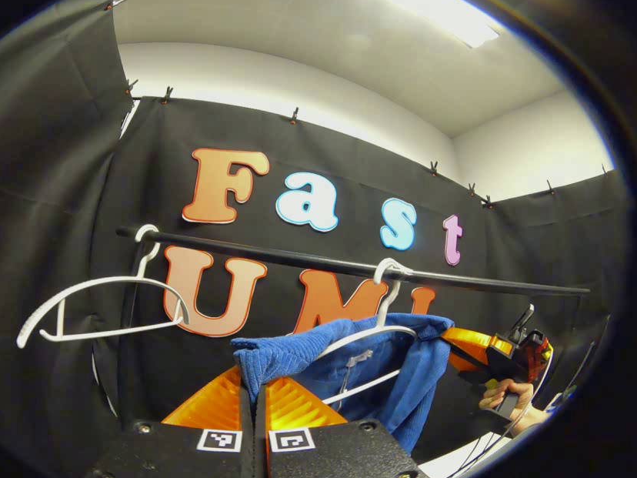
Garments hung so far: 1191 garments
Estimate the distance that separates pixel <201, 102> and the black rail seen at <303, 258>. Use centimetres. A rough figure will do. Number only.
Answer: 93
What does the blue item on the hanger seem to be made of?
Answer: It seems to be made of soft fabric.
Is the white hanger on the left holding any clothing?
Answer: No, it's empty.
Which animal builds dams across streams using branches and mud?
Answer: The beaver.
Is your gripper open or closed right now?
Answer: Closed, pinching blue cloth.
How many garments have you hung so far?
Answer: I have hung 1191 garments so far.
